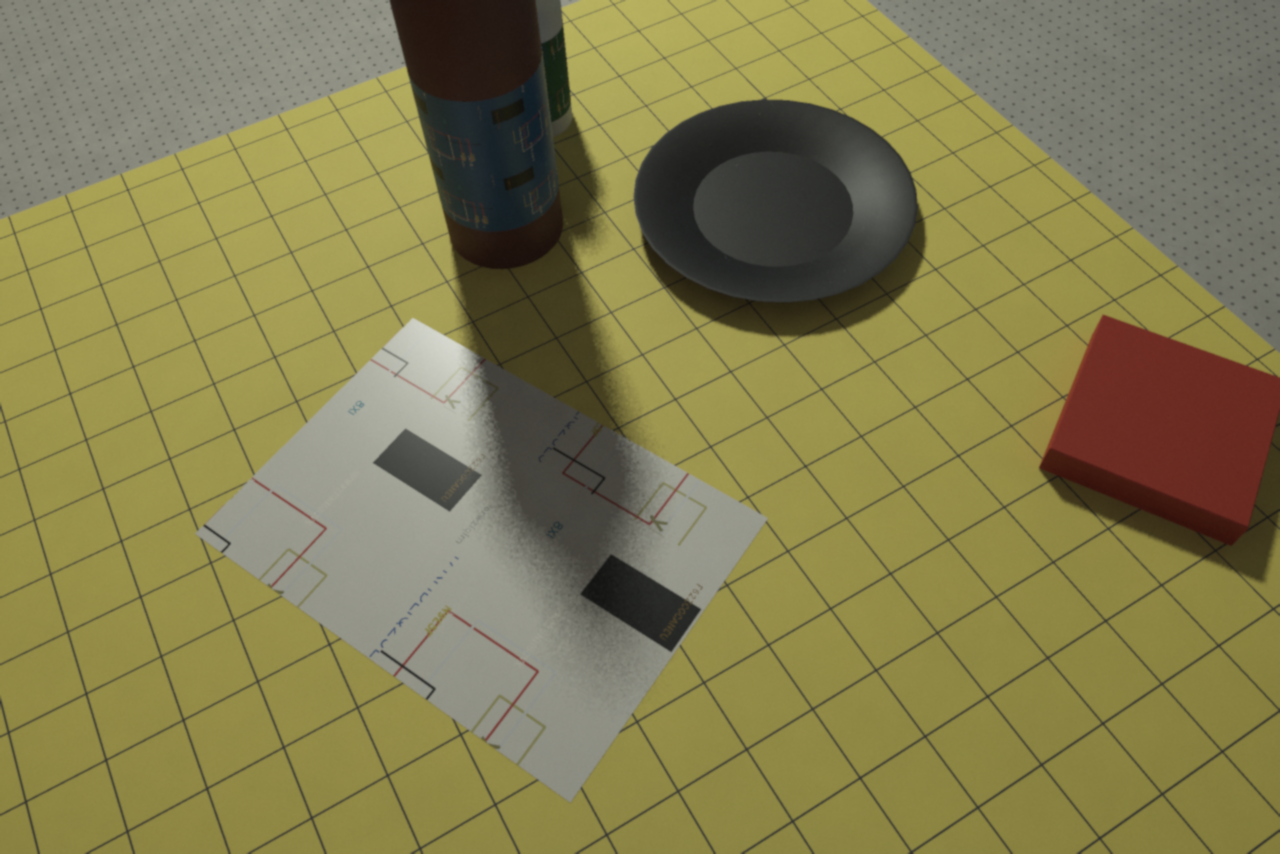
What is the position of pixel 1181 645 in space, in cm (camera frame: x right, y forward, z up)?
(31.4, 61.7, -12.7)

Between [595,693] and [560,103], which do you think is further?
[560,103]

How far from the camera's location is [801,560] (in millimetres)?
654

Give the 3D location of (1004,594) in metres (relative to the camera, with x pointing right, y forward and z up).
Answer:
(0.219, 0.638, -0.100)

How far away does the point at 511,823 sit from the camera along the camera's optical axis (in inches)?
22.55

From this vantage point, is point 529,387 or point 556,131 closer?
point 529,387

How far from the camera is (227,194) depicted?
0.84 m

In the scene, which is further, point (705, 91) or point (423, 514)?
point (705, 91)

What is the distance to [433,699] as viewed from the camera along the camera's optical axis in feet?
2.01

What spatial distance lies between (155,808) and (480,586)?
21.3 cm

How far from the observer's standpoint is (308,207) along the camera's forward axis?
2.733 feet

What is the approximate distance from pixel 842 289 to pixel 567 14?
1.323 feet

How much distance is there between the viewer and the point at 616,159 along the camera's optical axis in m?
0.85

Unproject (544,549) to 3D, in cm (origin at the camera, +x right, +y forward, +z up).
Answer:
(-6.0, 66.3, -7.6)

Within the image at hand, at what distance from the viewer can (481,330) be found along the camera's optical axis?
0.76 metres

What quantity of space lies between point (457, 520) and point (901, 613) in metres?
0.28

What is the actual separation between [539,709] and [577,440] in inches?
7.19

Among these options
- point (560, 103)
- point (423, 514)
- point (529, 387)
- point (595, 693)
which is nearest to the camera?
point (595, 693)

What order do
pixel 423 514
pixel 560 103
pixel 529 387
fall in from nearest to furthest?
pixel 423 514 < pixel 529 387 < pixel 560 103

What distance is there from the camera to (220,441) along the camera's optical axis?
71.4cm

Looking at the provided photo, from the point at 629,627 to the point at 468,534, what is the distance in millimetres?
120

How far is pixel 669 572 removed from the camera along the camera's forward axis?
25.65 inches

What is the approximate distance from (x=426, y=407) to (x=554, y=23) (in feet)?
1.00
